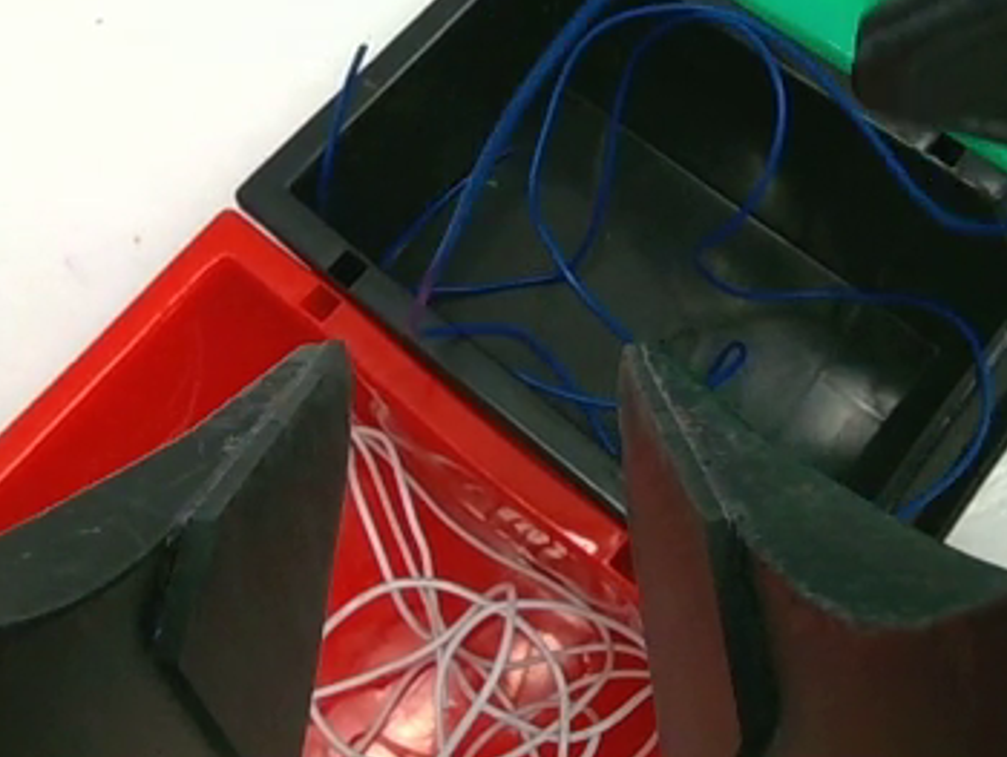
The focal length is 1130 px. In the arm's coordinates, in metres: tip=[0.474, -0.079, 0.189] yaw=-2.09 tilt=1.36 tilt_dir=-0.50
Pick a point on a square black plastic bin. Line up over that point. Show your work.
Square black plastic bin: pixel (867, 390)
Spot straight below the gripper: (523, 529)
Gap right in the image ≈ 0.094 m
Gap up in the image ≈ 0.053 m
Image right, in the arm's axes = (cos(yaw), sin(yaw)) = (cos(-2.09), sin(-2.09)) = (-0.496, -0.868)
Image up, in the arm's axes = (-sin(yaw), cos(yaw)) = (0.868, -0.496)
Move = gap right × image right + gap up × image up = 0.094 × (-0.496, -0.868) + 0.053 × (0.868, -0.496) = (-0.001, -0.108) m
New position = tip + move = (0.474, -0.079) + (-0.001, -0.108) = (0.473, -0.187) m
Distance to move = √((-0.001)² + (-0.108)²) = 0.108 m
Lined up before moving (within 0.02 m)? 0.108 ≥ 0.02, so no
